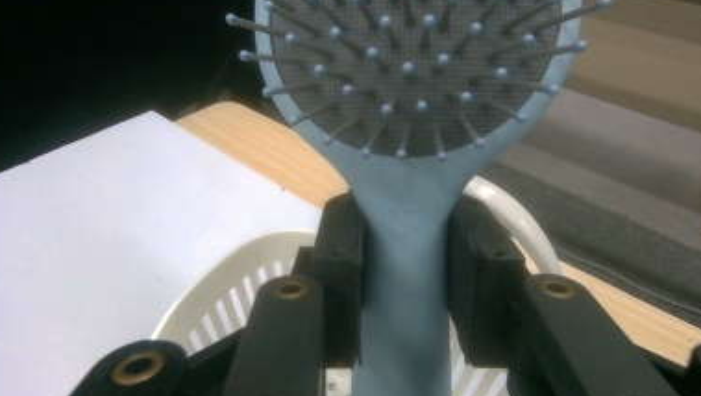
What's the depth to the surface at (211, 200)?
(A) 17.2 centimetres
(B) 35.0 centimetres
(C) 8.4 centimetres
B
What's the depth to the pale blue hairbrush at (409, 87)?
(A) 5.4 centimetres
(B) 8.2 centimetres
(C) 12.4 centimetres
B
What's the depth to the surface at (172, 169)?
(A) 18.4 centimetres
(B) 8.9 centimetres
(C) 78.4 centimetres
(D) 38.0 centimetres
D
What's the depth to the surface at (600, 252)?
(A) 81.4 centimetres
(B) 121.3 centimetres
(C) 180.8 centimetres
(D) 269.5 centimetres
B
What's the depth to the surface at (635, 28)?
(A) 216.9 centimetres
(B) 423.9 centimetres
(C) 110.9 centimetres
C
